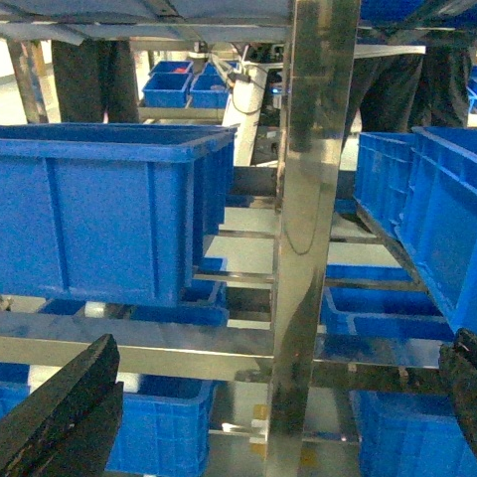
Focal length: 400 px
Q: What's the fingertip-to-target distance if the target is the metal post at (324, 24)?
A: 22.6 centimeters
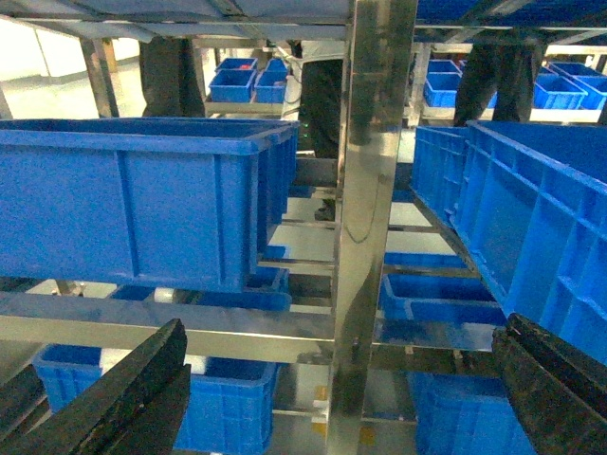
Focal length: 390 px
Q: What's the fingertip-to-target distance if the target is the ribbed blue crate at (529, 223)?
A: 33.2 centimeters
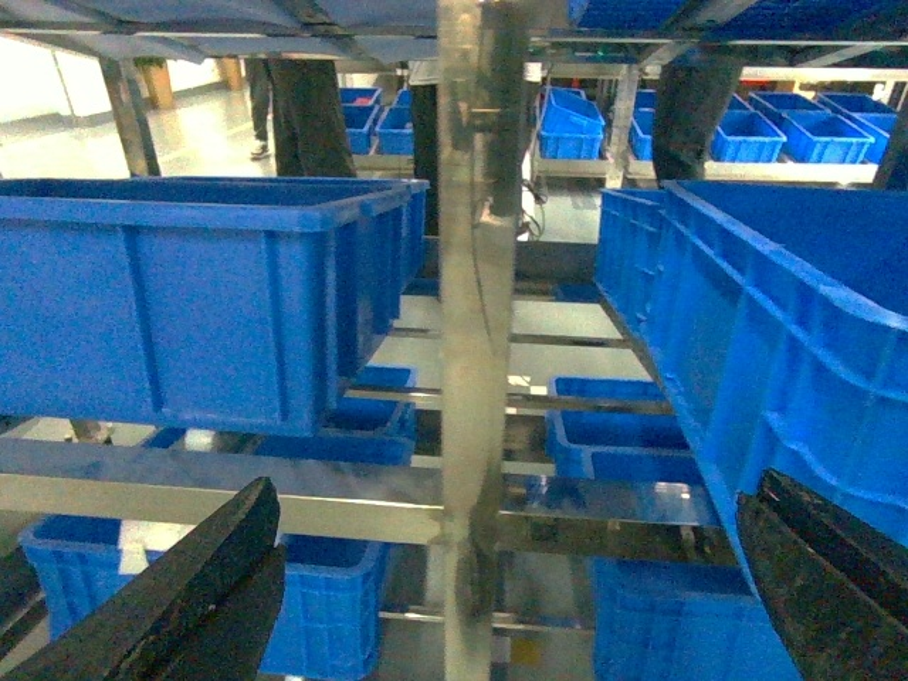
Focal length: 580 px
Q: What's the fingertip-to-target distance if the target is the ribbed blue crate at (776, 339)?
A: 26.7 centimeters
